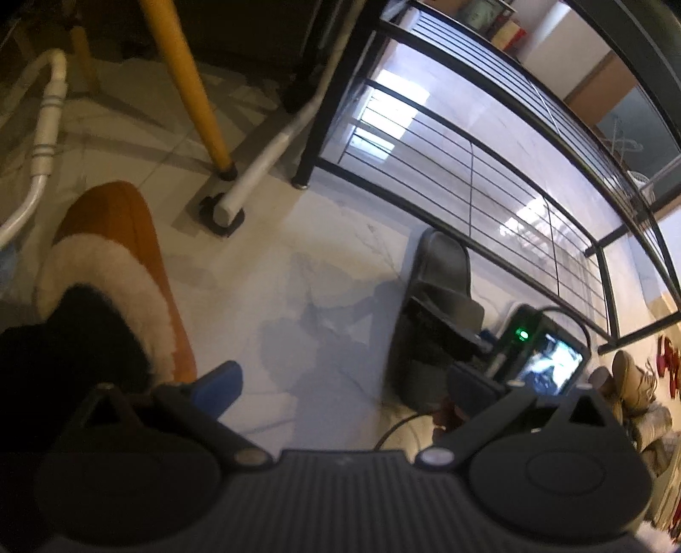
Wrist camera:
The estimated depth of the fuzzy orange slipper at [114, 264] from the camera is 19 cm.
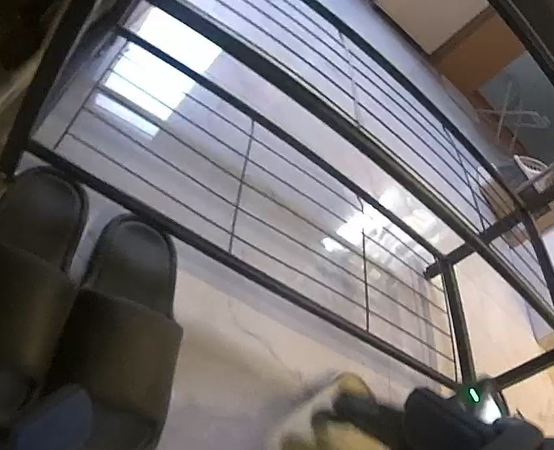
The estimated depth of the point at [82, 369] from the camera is 35 cm.
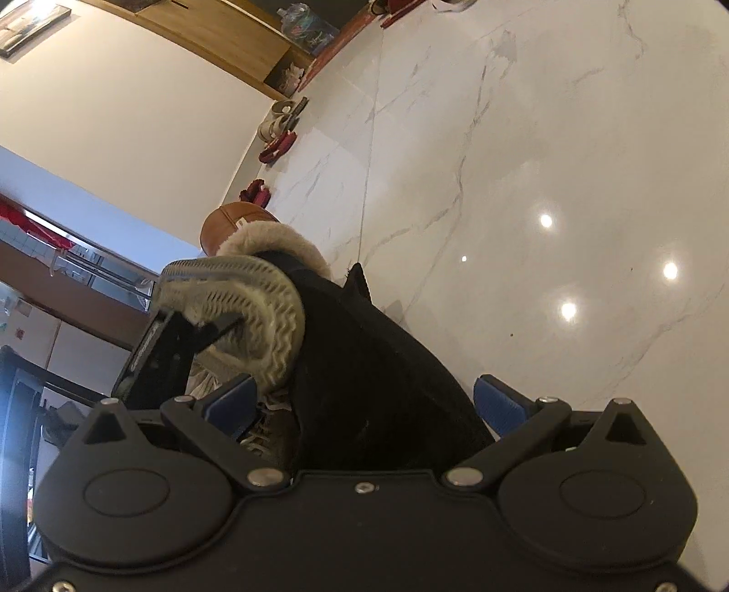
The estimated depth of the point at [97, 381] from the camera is 208 cm.
